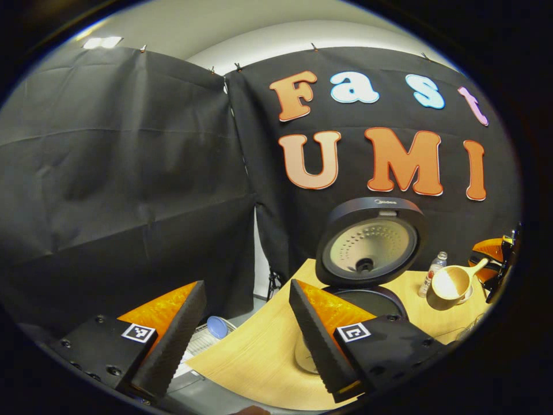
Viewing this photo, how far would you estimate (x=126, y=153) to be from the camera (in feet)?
1.427

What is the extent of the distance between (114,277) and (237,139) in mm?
1055

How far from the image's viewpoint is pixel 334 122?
2.502 ft

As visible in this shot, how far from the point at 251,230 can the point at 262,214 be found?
0.142 m

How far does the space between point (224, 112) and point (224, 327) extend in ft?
5.492

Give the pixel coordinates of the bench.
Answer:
(255, 357)

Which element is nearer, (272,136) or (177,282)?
(177,282)

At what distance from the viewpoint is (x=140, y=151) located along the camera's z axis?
1.590ft

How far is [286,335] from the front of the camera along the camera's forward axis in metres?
0.406

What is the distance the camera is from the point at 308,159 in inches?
35.55

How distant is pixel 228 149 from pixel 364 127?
28.91 inches

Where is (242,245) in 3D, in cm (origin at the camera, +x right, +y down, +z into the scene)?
(-20.6, 26.4, 109.1)

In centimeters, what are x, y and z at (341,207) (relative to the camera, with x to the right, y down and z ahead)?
(11.7, 0.0, 31.7)

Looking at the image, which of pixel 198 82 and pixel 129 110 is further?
pixel 198 82

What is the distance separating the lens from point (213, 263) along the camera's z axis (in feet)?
2.795

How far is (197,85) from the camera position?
2.558ft

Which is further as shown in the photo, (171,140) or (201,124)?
(201,124)

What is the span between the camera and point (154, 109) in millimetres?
529
